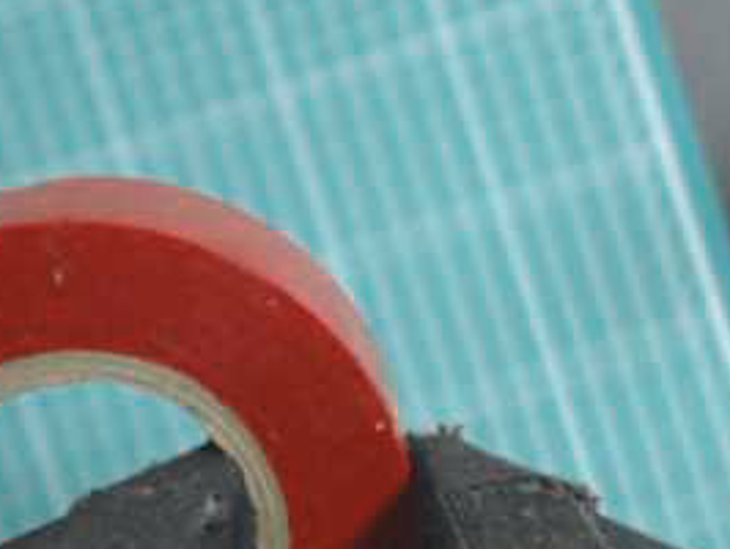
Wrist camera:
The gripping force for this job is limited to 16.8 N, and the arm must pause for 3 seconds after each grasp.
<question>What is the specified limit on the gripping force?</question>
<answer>16.8 N</answer>
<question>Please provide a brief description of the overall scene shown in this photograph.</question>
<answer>A roll of red tape, partly out of frame at the left, appears in front of a turquoise surface marked with a pale grid, which resembles a cutting mat. Dark grey, rough-edged pieces, probably the gripper's fingers, are visible along the bottom of the image.</answer>
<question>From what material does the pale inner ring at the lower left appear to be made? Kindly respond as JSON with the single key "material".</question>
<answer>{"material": "cardboard"}</answer>
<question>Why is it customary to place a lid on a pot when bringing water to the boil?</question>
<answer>A lid retains heat, so the water boils sooner and less energy is used.</answer>
<question>depth of the vinyl tape at <72, 253>
Reply in plain English.</question>
<answer>140 mm, roughly.</answer>
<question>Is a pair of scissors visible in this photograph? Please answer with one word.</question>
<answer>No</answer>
